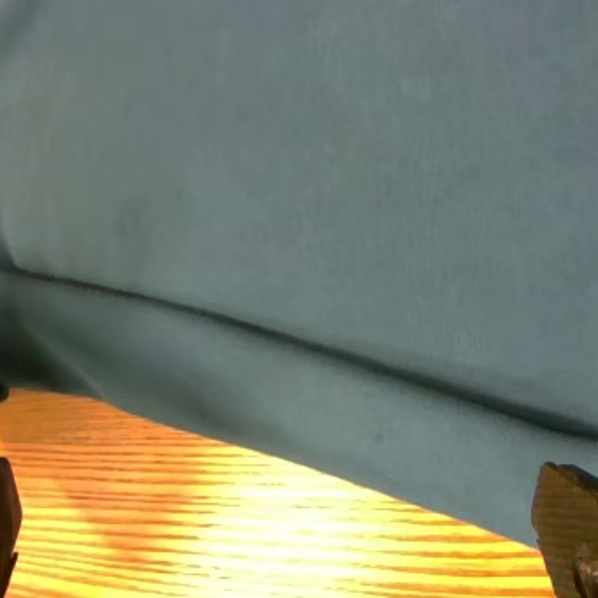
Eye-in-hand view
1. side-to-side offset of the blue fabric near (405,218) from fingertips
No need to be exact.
Measured left/right from the fingertips, the blue fabric sits 0.05 m to the right.
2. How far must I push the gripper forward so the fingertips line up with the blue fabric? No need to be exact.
The forward offset of the blue fabric from the gripper's fingertips along the gripper's pointing direction is 0.17 m.
